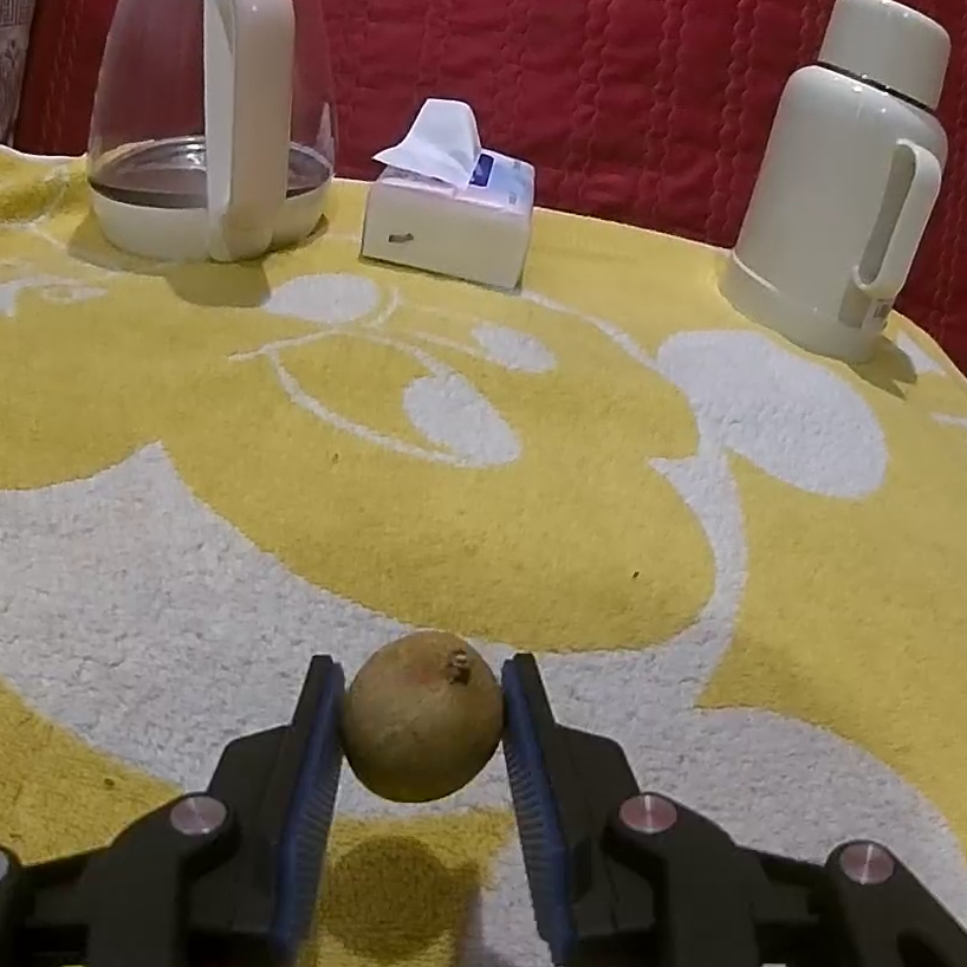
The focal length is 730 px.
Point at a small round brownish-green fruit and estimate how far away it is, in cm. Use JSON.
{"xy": [426, 700], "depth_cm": 10.9}
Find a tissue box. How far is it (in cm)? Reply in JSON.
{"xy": [472, 231], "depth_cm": 39.0}
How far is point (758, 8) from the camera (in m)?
0.759
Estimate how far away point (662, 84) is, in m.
0.810
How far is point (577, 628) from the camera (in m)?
0.210
